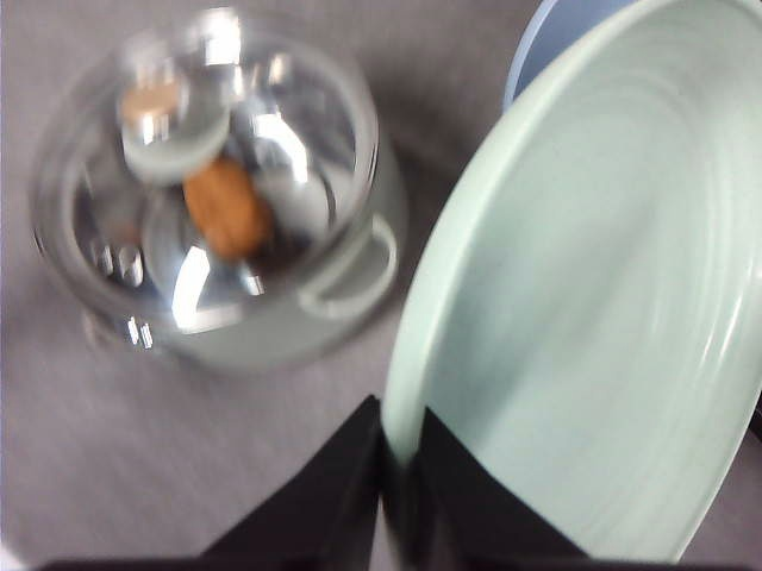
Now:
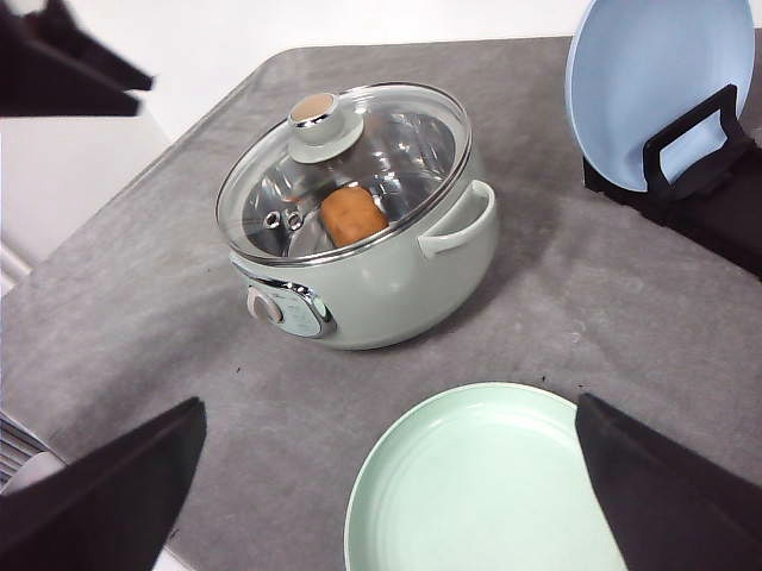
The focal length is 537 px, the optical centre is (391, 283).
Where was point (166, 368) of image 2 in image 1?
[8, 342]
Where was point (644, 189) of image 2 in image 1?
hidden
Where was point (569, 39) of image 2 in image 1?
out of view
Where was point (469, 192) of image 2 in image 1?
[367, 234]
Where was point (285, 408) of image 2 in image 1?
[150, 421]
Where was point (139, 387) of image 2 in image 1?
out of view
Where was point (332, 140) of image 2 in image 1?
[185, 144]
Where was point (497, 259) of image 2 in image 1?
[401, 258]
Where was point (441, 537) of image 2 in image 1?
out of view
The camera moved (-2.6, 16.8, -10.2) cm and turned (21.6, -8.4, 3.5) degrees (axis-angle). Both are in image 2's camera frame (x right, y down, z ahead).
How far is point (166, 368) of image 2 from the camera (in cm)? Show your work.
Match in image 1: (8, 342)
Lens distortion: small
Corrected for the turn = (8, 342) rotated by (-21.6, 8.4, -3.5) degrees = (89, 574)
Parallax in y = 574 - 368 = 206 px
Pixels from centre = 574 - 283 = 291 px
Depth = (focal length * move down - pixels from centre * move ahead) / parallax = (537 * 16.8 - 291 * (-10.2)) / 206 = (9021.6 - (-2968.2)) / 206 = 11989.8 / 206 = 58.2 cm
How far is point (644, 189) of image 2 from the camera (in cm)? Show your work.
Match in image 1: hidden, so can't triangulate
Depth ~ 48.8 cm
